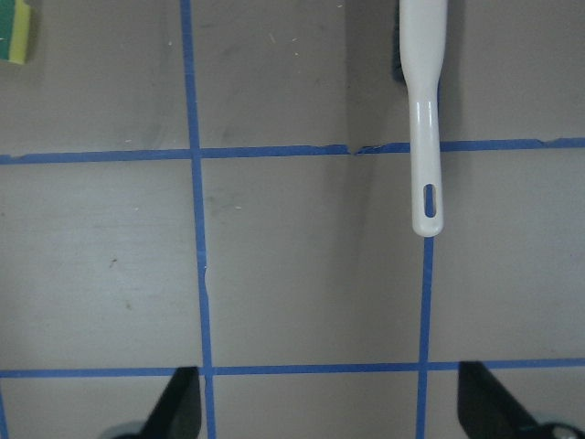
Which of the two, the brush handle at <423, 17> or the sponge, is closer to the fingers of the gripper? Answer in a sentence.
=> Between the brush handle at <423, 17> and the sponge, the end effector is closest to the brush handle.
